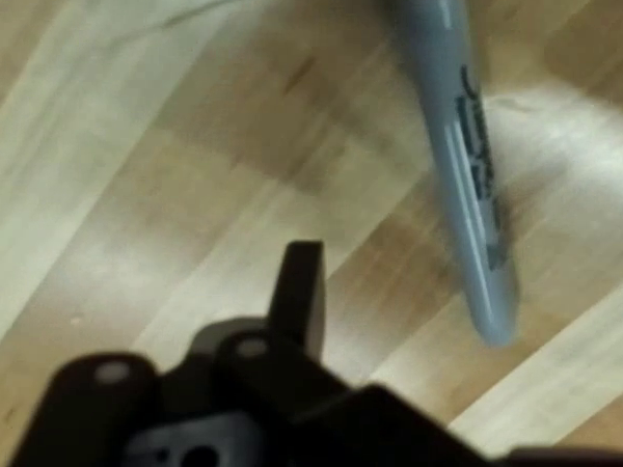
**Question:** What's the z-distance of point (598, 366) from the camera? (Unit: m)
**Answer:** I'd estimate 0.183 m.

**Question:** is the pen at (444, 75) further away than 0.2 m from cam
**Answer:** No.

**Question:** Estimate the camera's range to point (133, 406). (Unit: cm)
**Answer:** Depth: 10.4 cm.

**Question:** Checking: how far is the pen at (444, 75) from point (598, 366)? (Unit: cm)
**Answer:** Just about 8.8 cm.

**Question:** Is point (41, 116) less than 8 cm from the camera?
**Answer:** No.

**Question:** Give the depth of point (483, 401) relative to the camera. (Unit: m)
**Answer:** 0.195 m from the camera.

